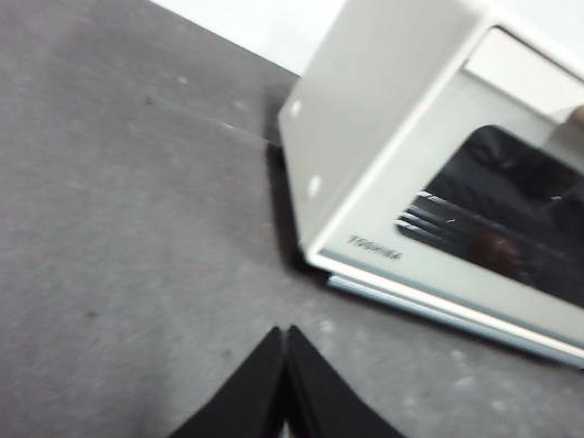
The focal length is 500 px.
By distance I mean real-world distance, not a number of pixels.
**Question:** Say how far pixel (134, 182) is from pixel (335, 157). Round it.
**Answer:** 14 centimeters

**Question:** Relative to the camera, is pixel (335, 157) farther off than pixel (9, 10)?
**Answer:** no

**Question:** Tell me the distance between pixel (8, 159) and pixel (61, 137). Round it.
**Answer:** 5 centimeters

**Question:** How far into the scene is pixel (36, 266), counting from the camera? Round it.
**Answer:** 26 centimeters

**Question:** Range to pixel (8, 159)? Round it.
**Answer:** 30 centimeters

